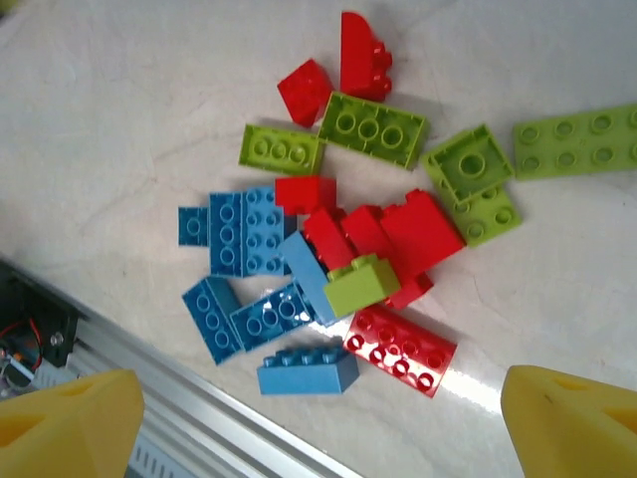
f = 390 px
[request] Work out how far the spot at 279,327 is from the camera's viewpoint. Report lengths in cm. Just the number.
[reply] 28.4
[request] In this picture, how far from the camera is the spot at 535,308? Report lengths in cm. Just the number.
[reply] 22.2
[request] How much farther from the camera is the spot at 48,225 than the spot at 447,66? Report lengths in cm. Just the number.
[reply] 19.6
[request] Q: distance between the spot at 489,162 and the spot at 48,225? Report lengths in cm. Just the number.
[reply] 45.3
[request] What's the distance from my viewpoint to the spot at 89,234? Report lengths in cm. Just the number.
[reply] 40.1
[request] How much distance separates the camera from the spot at 489,162? Report lengths in cm. Just the number.
[reply] 20.6
[request] Guess how far the spot at 563,112 is from the lens. Report lengths in cm. Just the number.
[reply] 21.2
